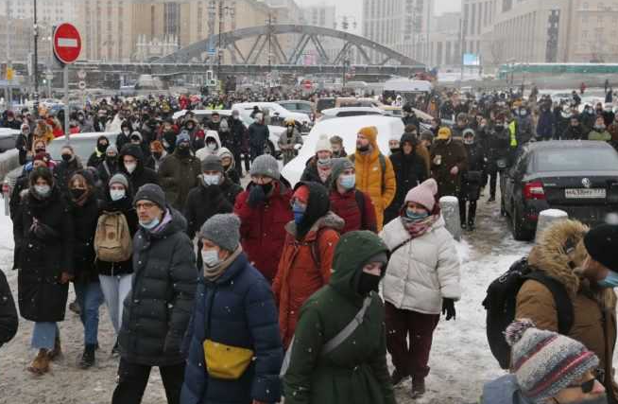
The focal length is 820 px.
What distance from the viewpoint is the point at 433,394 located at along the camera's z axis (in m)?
6.55

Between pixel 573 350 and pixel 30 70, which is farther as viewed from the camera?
pixel 30 70

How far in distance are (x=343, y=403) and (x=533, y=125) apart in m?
23.3

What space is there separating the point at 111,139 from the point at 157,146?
16.4 feet

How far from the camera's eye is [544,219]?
34.3 ft

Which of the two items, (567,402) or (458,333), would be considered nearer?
(567,402)

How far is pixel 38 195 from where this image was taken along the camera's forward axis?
6721 mm

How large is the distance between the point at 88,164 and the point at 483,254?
6.48 metres

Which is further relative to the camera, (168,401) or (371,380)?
(168,401)

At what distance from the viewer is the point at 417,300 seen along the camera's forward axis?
20.3ft

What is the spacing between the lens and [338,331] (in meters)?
3.73

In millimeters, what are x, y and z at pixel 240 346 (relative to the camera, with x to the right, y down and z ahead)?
(-356, 751, 4223)

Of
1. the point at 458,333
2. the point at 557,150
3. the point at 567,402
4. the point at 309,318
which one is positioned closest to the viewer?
the point at 567,402

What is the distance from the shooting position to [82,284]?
23.0ft

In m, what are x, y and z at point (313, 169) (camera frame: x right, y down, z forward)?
(0.04, -0.34, 8.79)

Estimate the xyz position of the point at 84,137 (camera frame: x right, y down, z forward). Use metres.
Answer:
(-4.82, -1.38, 17.38)

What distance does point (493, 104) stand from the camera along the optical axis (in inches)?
1357

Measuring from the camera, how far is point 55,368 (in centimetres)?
704

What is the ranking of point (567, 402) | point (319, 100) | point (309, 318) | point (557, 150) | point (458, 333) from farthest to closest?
point (319, 100) > point (557, 150) > point (458, 333) > point (309, 318) > point (567, 402)

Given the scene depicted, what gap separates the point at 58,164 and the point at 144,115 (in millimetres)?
14499

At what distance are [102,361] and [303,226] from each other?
9.37 ft

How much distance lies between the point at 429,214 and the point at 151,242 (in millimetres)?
2164

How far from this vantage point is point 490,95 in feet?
211
